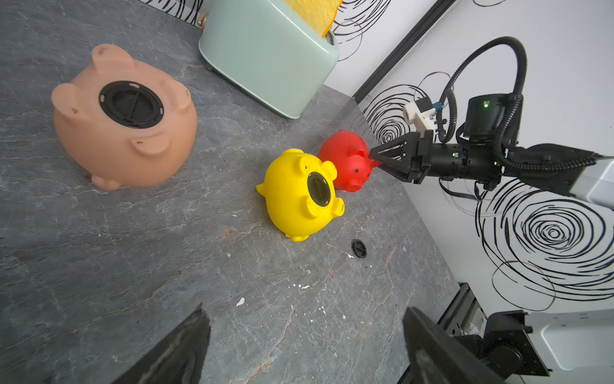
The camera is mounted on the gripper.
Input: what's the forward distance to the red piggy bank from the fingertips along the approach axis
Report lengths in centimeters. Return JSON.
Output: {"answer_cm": 33.5}
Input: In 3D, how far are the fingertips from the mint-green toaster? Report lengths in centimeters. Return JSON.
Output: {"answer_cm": 40.1}
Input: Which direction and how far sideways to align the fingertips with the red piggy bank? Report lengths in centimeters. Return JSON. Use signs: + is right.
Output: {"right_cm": 7.4}
